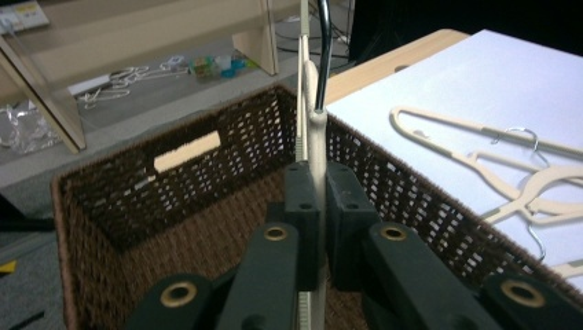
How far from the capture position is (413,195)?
0.252 metres

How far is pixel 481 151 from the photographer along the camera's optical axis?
0.415 m

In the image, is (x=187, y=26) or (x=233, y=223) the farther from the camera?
(x=187, y=26)

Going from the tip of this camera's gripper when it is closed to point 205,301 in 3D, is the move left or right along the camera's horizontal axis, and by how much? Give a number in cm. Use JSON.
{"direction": "left", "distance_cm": 2.6}

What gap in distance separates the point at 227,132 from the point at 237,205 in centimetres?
9.3

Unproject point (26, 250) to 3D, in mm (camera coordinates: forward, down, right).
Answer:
(1192, 351, -1063)

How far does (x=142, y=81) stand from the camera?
200.7 centimetres

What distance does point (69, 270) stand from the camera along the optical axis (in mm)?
205

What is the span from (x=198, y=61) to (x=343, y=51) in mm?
965

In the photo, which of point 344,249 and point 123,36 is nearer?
point 344,249

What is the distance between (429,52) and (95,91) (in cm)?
207.3

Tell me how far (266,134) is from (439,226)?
9.30 inches

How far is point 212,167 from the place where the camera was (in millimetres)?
371

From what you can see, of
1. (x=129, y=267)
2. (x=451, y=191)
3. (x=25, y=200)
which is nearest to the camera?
(x=129, y=267)

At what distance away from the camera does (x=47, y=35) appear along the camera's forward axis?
1.226 meters

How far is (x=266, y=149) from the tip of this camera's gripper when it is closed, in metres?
0.301

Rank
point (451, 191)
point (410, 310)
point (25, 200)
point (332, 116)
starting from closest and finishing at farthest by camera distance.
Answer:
point (410, 310) → point (332, 116) → point (451, 191) → point (25, 200)

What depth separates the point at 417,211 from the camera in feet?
0.838

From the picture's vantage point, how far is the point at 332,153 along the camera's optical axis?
33.3 cm

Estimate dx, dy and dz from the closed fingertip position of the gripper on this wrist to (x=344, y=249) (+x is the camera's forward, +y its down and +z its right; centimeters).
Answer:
(-3.3, 1.6, 0.4)

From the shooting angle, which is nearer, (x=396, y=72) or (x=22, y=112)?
(x=396, y=72)

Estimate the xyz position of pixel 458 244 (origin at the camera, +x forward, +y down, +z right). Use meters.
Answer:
(0.229, 0.062, 0.130)

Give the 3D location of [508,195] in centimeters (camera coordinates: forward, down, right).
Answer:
(35.9, 3.9, 26.5)

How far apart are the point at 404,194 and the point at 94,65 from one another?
1.591 m

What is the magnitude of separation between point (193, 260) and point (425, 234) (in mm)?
240

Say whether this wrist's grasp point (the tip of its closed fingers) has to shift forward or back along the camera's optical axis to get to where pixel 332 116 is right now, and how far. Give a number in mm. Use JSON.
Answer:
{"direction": "forward", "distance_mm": 190}

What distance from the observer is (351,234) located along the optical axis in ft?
0.258
